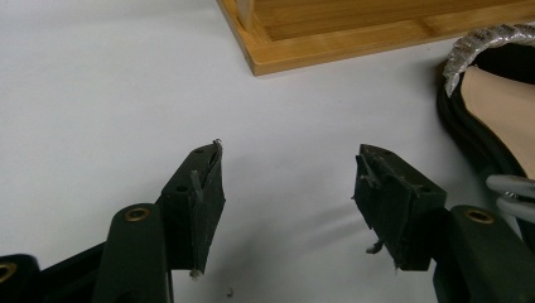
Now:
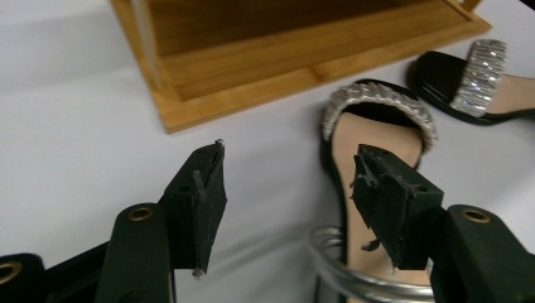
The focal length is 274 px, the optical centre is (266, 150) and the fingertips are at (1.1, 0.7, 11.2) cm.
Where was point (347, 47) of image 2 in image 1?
[459, 4]
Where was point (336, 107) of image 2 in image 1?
[470, 51]
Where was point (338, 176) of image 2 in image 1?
[477, 135]
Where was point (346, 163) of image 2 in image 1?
[490, 122]
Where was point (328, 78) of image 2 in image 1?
[440, 33]
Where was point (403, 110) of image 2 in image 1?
out of view
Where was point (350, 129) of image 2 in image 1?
[483, 83]
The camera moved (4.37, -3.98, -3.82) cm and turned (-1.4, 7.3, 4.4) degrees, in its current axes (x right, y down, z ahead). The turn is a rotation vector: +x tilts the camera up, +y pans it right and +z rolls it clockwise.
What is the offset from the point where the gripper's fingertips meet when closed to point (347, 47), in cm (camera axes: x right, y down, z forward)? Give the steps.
In image 1: (459, 4)
Lens distortion: small
Corrected for the turn = (459, 4) rotated by (1.4, -7.3, -4.4) degrees = (402, -6)
Disparity in x = 402 − 347 = 55 px
Pixels from centre = 402 − 266 = 136 px
Depth = (focal length × move right − pixels from centre × move ahead) ÷ disparity = (274 × 4.37 − 136 × (-3.82)) ÷ 55 = (1197.38 − (-519.52)) ÷ 55 = 1716.9 ÷ 55 = 31.2 cm
Right of the camera ≈ 9.4 cm
Down from the camera ≈ -11.9 cm
From the fingertips = (right, down, depth) − fingertips = (9.4, -11.9, 31.2) − (1.1, 0.7, 11.2) = (8.3, -12.6, 20.0) cm
If I closed now, would that point be between the fingertips? no
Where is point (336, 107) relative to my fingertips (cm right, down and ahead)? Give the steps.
In image 1: (470, 51)
Lens distortion: small
Corrected for the turn = (470, 51) rotated by (1.4, -7.3, -4.4) degrees = (414, 38)
Disparity in x = 414 − 336 = 78 px
Pixels from centre = 414 − 266 = 148 px
Depth = (focal length × move right − pixels from centre × move ahead) ÷ disparity = (274 × 4.37 − 148 × (-3.82)) ÷ 78 = (1197.38 − (-565.36)) ÷ 78 = 1762.74 ÷ 78 = 22.6 cm
Right of the camera = (x − centre x) × depth ÷ focal length = (336 − 266) × 22.6 ÷ 274 = 5.8 cm
Down from the camera = (y − centre y) × depth ÷ focal length = (107 − 150) × 22.6 ÷ 274 = -3.5 cm
From the fingertips = (right, down, depth) − fingertips = (5.8, -3.5, 22.6) − (1.1, 0.7, 11.2) = (4.7, -4.2, 11.4) cm
If I closed now, would that point be between the fingertips? no
